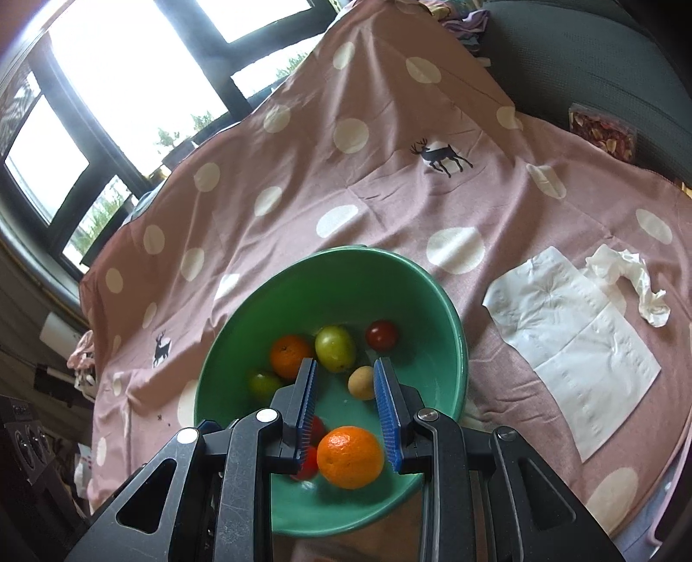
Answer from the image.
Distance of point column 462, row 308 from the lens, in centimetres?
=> 20.6 centimetres
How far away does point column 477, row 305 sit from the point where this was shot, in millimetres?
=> 204 millimetres
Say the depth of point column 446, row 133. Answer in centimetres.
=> 35.3 centimetres
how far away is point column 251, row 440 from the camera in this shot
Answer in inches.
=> 2.6 inches
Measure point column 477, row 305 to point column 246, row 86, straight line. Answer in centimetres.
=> 127.5 centimetres
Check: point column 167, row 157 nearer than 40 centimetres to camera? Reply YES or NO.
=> NO
